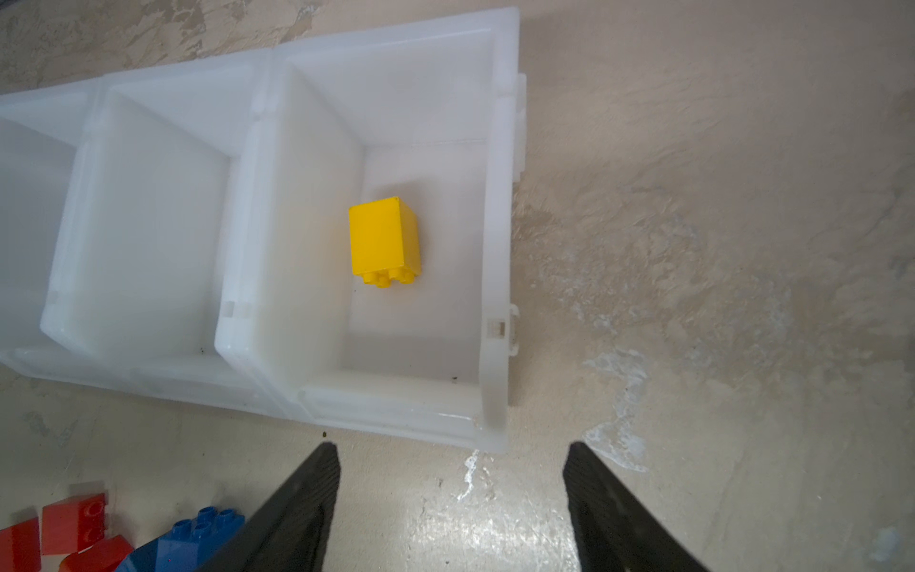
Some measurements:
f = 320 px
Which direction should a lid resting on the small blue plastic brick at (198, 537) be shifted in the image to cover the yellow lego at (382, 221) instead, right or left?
right
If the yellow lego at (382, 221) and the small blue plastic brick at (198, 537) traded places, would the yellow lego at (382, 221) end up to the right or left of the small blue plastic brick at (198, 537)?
left
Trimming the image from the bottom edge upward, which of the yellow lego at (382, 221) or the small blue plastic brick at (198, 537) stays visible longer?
the yellow lego
